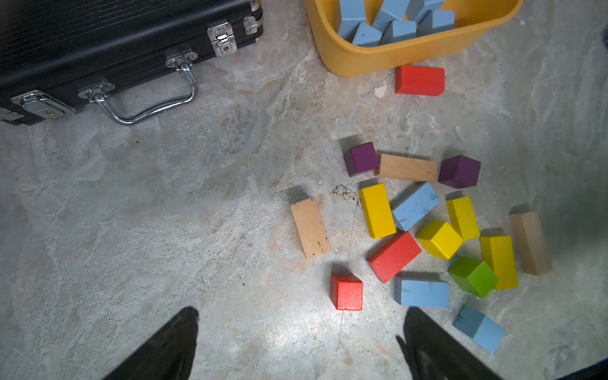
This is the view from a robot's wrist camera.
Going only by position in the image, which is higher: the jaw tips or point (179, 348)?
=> the jaw tips
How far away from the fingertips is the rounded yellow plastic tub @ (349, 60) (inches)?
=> approximately 9.7 in
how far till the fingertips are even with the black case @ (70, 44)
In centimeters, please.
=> approximately 17.5 cm
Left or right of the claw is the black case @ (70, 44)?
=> left
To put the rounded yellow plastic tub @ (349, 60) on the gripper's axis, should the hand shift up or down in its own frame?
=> up
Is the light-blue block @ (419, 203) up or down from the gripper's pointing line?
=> down
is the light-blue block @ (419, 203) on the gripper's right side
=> yes
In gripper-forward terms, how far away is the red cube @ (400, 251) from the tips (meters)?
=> approximately 0.139 m
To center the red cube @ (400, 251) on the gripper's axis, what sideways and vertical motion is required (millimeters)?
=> right 121 mm, down 87 mm
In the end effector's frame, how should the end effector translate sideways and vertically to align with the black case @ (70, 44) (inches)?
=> left 8.5 in, up 4.5 in
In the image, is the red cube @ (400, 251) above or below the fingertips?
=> above
